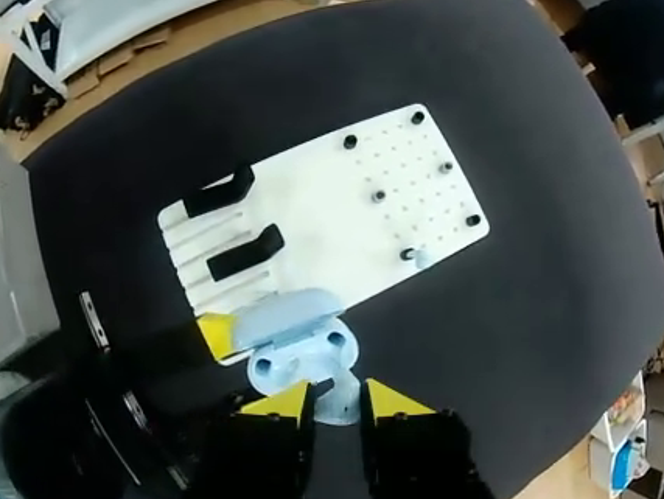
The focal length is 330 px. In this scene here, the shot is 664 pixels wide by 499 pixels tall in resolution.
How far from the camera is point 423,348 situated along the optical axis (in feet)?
0.979

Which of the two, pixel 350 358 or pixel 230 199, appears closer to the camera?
pixel 350 358

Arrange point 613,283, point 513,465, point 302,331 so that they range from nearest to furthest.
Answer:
point 302,331, point 513,465, point 613,283

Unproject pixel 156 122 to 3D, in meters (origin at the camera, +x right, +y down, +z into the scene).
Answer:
(-0.191, -0.140, 0.301)

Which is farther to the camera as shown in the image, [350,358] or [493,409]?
[493,409]

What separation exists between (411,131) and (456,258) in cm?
14.0

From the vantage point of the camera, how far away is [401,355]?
0.969 feet

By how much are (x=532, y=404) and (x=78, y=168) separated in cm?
59.6

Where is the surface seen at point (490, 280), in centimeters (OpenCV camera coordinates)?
(16.5, 3.1, 31.5)

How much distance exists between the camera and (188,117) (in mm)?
305

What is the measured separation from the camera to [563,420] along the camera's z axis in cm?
30.5

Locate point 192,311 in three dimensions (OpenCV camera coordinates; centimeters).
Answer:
(-12.9, 5.6, 28.1)

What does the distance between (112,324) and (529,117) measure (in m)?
0.543

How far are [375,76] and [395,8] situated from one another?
0.141 m

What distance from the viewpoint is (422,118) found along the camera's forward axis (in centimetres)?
31.7

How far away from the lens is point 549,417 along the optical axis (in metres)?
0.304

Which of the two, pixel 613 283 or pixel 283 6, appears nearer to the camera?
pixel 613 283

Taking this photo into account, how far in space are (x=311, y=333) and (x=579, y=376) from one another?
399 mm

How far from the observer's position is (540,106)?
356mm

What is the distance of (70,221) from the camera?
27.8 centimetres

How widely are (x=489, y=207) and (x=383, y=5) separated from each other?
12.00 inches

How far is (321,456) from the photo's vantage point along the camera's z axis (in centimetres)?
27.5

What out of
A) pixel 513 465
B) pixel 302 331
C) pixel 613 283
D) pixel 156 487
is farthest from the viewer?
pixel 613 283
